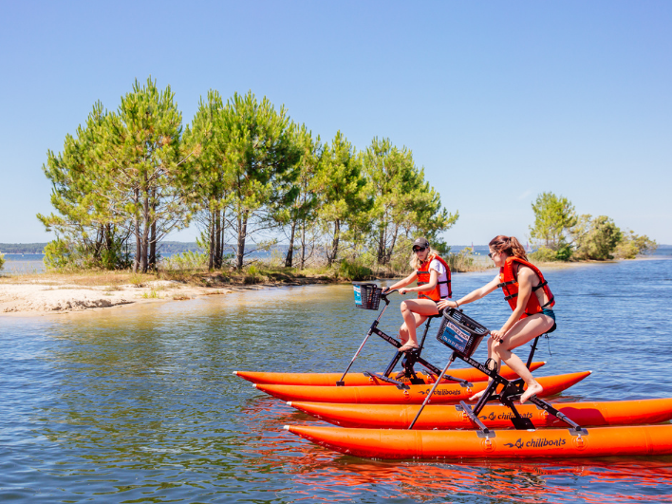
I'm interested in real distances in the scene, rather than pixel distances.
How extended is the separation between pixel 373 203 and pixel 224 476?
34581 mm

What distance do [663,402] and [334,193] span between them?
100 feet

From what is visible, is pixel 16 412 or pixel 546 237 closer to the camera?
pixel 16 412

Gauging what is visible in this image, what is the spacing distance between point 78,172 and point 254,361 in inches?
929

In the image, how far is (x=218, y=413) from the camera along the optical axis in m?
8.14

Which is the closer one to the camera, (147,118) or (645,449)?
(645,449)

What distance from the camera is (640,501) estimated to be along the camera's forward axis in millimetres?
5342

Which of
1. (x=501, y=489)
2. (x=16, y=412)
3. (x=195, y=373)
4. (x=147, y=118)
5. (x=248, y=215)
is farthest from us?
(x=248, y=215)

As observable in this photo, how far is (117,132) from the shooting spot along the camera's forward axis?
26258 millimetres

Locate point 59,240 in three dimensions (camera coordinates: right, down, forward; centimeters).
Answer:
(-1553, -65, 3077)

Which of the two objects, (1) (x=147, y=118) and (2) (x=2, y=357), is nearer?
(2) (x=2, y=357)

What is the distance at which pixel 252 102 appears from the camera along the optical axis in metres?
31.2

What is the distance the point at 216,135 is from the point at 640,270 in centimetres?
4792

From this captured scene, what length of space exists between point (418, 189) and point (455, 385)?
37.1m

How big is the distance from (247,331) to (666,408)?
11.0 m

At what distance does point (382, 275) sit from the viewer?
133 feet

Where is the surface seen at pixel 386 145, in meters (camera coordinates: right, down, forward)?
(4.10, -8.59, 44.07)

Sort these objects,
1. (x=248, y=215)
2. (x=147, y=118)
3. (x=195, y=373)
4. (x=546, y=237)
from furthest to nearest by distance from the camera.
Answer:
(x=546, y=237) > (x=248, y=215) > (x=147, y=118) > (x=195, y=373)

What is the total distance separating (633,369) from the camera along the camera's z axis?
11.2m

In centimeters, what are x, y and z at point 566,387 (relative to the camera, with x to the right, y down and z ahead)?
(369, 217, 882)

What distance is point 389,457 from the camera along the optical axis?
6.24m

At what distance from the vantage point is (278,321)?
59.0ft

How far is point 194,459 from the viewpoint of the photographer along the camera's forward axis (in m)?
6.32
